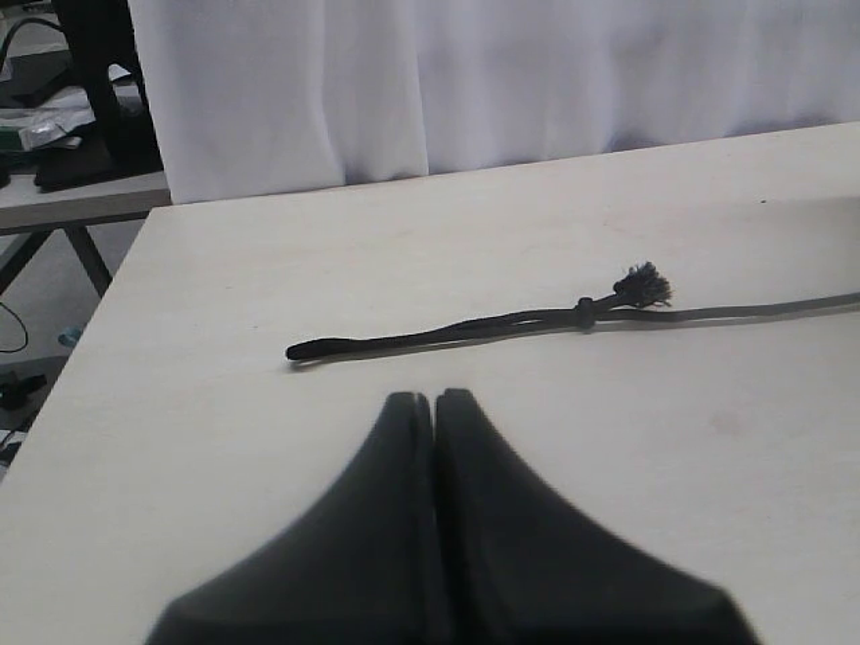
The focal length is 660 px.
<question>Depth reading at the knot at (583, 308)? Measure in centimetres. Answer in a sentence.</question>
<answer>Judging by eye, the knot at (583, 308) is 45.6 cm from the camera.</answer>
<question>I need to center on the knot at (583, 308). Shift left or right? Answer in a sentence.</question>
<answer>The knot at (583, 308) lies to the gripper's right.</answer>
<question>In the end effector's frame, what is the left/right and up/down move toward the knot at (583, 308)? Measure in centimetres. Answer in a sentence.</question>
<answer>To line the gripper up with the knot at (583, 308) in its own frame, it should move 10.6 cm to the right and 9.9 cm down.</answer>
